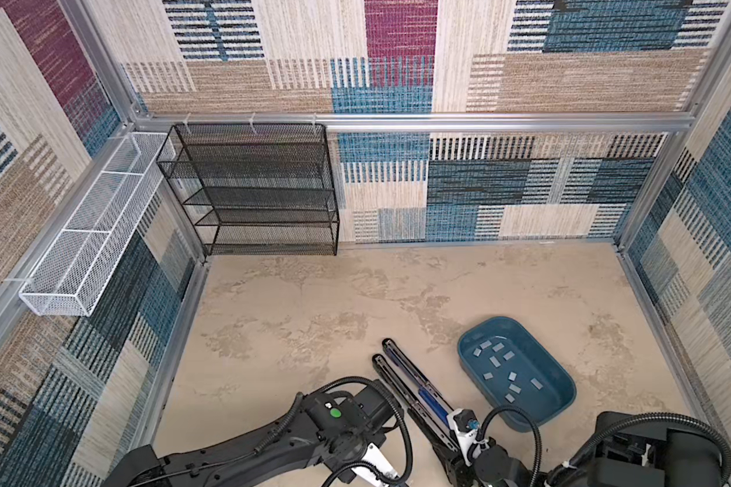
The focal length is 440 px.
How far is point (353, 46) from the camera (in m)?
0.855
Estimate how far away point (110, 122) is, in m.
0.906
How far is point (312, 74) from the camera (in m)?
0.898
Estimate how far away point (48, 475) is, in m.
0.726
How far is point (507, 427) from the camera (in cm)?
89.2
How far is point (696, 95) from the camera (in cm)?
93.0
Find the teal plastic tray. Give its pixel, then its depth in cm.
(511, 365), 99.3 cm
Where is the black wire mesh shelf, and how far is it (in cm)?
(248, 189), 112.3 cm
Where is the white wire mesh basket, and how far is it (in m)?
(64, 280), 0.712 m
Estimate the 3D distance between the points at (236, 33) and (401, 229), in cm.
60.6
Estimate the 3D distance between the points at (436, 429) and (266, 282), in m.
0.592
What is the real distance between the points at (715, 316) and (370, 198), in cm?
82.8
